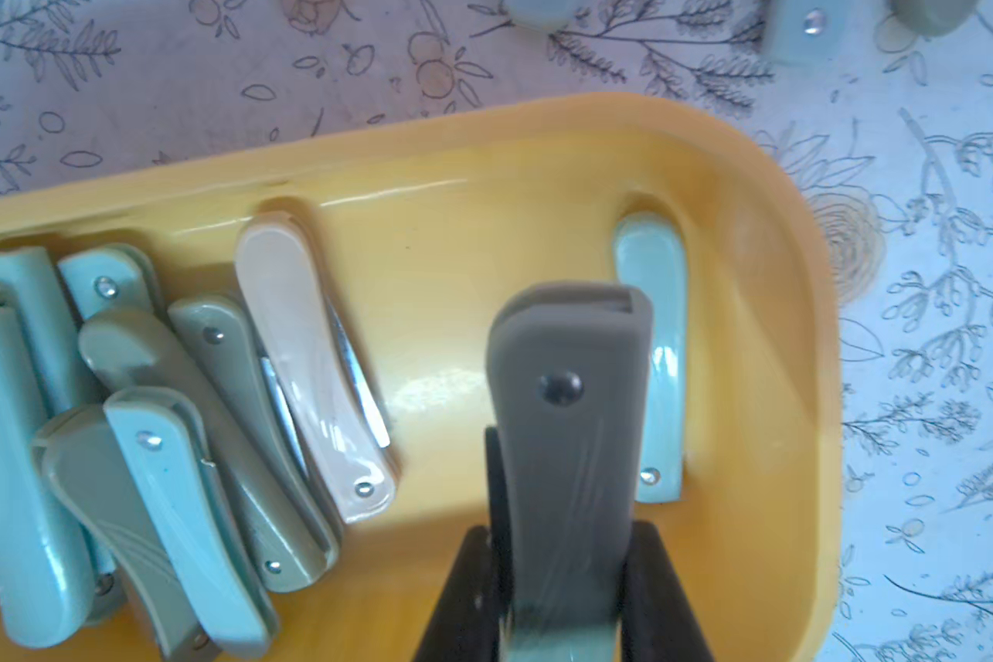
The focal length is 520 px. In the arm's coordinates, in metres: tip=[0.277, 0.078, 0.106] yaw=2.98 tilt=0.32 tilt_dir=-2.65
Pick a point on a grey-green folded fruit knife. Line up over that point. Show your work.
Grey-green folded fruit knife: pixel (567, 449)
Where the gripper would land: (562, 566)
Gap right in the image ≈ -0.003 m
Gap up in the image ≈ 0.029 m
Image right, in the arm's axes = (cos(yaw), sin(yaw)) = (cos(2.98), sin(2.98)) = (-0.987, 0.161)
Image up, in the arm's axes = (-sin(yaw), cos(yaw)) = (-0.161, -0.987)
Move = gap right · image right + gap up · image up = -0.003 · (-0.987, 0.161) + 0.029 · (-0.161, -0.987) = (-0.002, -0.029) m
Goal = tip + move = (0.277, 0.078) + (-0.002, -0.029) = (0.275, 0.049) m
Length of the move = √((-0.002)² + (-0.029)²) = 0.029 m
Lined up to begin with (within 0.02 m)? 0.029 ≥ 0.02, so no
